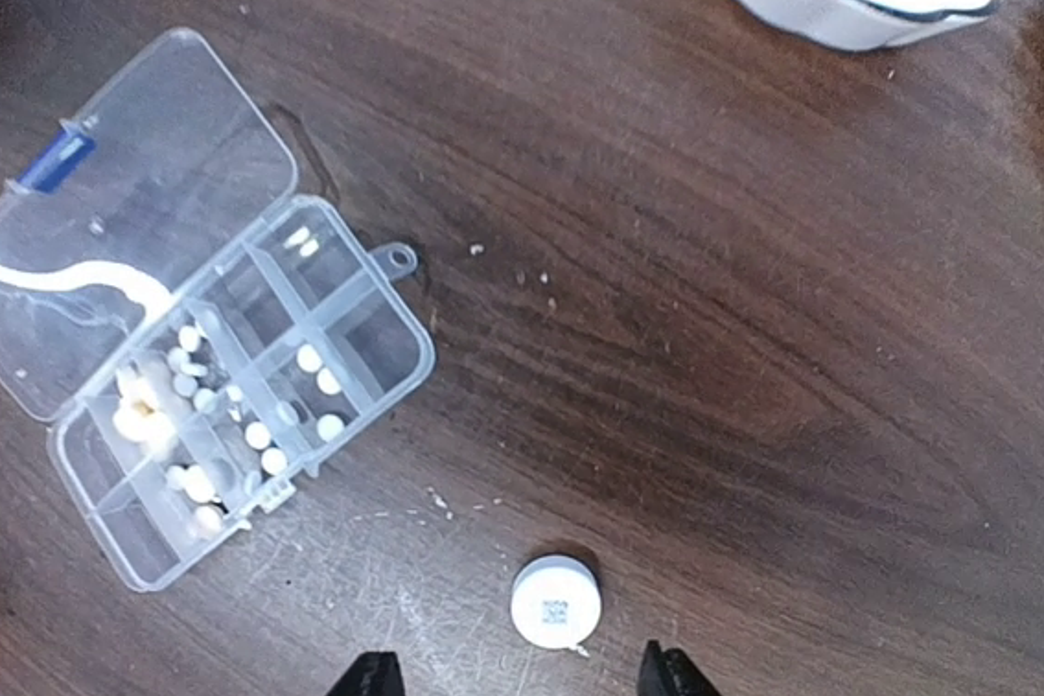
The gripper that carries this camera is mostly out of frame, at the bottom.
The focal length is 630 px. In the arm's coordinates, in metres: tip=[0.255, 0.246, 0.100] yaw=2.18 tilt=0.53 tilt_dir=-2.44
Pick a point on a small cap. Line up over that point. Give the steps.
Small cap: at (553, 591)
Going straight down, the gripper lands at: (535, 572)
Offset right in the picture: about 0.005 m
Offset up in the picture: about -0.006 m
Picture right, in the arm's axes = (cos(yaw), sin(yaw)) = (cos(2.18), sin(2.18)) = (-0.572, 0.820)
Picture up, in the arm's axes = (-sin(yaw), cos(yaw)) = (-0.820, -0.572)
Move = offset right * picture right + offset up * picture up = 0.005 * (-0.572, 0.820) + (-0.006) * (-0.820, -0.572) = (0.002, 0.008) m
Goal = tip + move = (0.255, 0.246) + (0.002, 0.008) = (0.257, 0.254) m
Distance to move = sqrt(0.002^2 + 0.008^2) = 0.008 m
Lined up already (within 0.02 m)? 0.008 < 0.02, so yes
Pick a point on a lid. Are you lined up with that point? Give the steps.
Lid: at (168, 162)
Going straight down, the gripper lands at: (535, 572)
Offset right in the picture: about -0.125 m
Offset up in the picture: about 0.131 m
Picture right, in the arm's axes = (cos(yaw), sin(yaw)) = (cos(2.18), sin(2.18)) = (-0.572, 0.820)
Picture up, in the arm's axes = (-sin(yaw), cos(yaw)) = (-0.820, -0.572)
Move = offset right * picture right + offset up * picture up = -0.125 * (-0.572, 0.820) + 0.131 * (-0.820, -0.572) = (-0.036, -0.177) m
Goal = tip + move = (0.255, 0.246) + (-0.036, -0.177) = (0.219, 0.069) m
Distance to move = sqrt((-0.036)^2 + (-0.177)^2) = 0.181 m
Lined up (within 0.02 m)? 0.181 >= 0.02, so no
